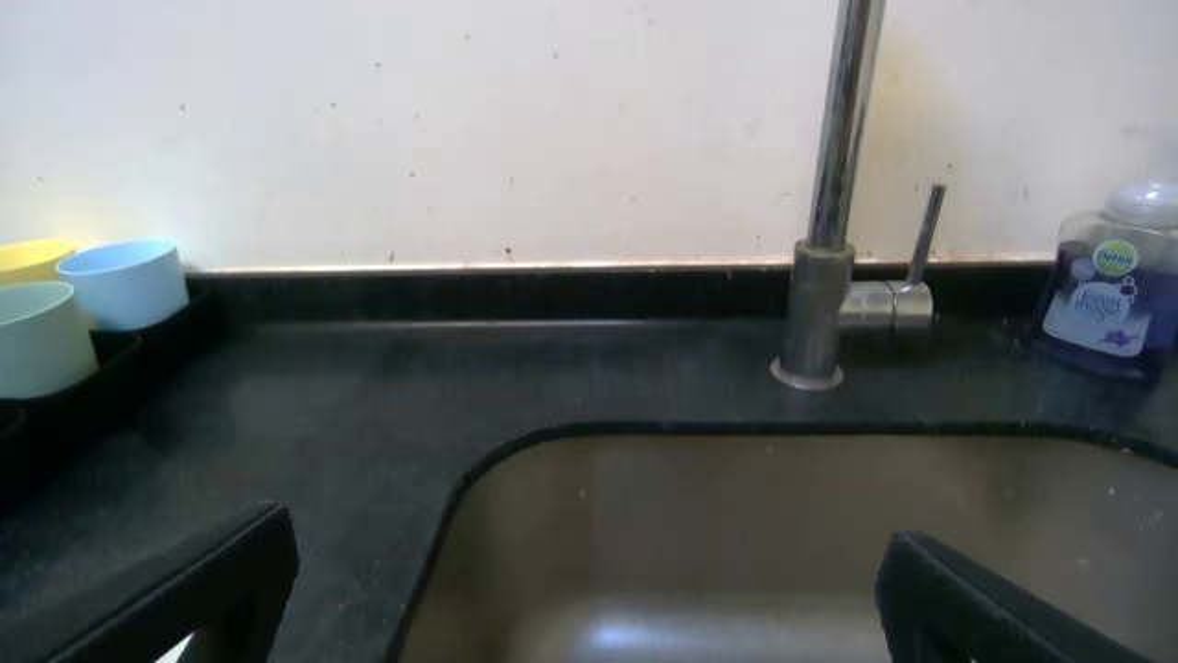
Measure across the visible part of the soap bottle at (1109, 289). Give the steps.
Physical size ≈ 12.4 cm
Edge pixels: (1101, 373), (1121, 188)
Apparent size = √((1121 − 1101)² + (373 − 188)²) = 186 px
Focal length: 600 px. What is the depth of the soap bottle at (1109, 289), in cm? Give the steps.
Depth = focal length × physical size / apparent size = 600 × 12.4 / 186 = 40.0 cm
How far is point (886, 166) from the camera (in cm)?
45.5
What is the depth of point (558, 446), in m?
0.375
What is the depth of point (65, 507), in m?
0.335
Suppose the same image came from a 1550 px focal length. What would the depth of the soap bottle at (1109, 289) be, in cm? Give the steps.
Depth = focal length × physical size / apparent size = 1550 × 12.4 / 186 = 103.3 cm
